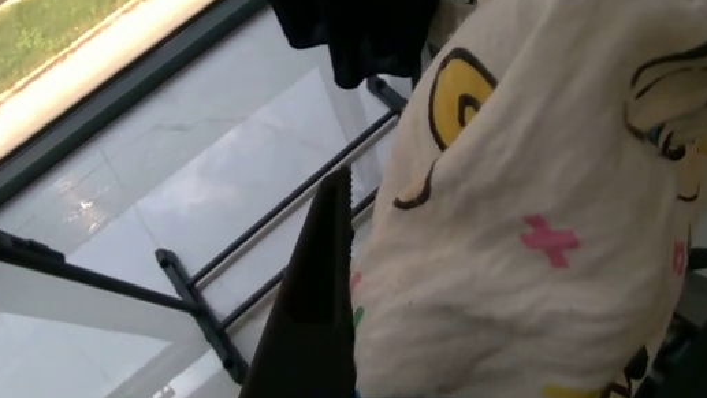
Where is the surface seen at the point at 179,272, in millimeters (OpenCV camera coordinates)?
(-357, 152, 908)

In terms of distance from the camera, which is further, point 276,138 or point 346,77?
point 276,138

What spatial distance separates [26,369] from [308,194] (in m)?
0.667

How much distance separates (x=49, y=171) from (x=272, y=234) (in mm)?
574

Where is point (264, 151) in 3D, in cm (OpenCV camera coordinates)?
(-20.2, -10.8, 100.9)

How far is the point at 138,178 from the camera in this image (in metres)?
1.012

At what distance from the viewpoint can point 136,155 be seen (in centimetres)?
103.5

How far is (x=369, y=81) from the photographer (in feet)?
3.379

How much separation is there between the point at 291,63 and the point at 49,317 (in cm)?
77.1

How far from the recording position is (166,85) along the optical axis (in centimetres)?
109.7

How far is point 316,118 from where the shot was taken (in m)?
1.023

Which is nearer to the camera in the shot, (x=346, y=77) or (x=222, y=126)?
(x=346, y=77)

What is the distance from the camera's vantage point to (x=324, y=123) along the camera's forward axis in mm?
1016

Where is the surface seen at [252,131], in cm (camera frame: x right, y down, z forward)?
(-23.4, -15.5, 102.8)

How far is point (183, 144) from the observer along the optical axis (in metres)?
1.035

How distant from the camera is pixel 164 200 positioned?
3.239 ft

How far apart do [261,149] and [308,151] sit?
0.353ft

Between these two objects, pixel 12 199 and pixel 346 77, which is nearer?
pixel 346 77

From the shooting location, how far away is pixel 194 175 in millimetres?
1003

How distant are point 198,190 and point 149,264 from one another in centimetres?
18.9

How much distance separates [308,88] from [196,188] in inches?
13.61
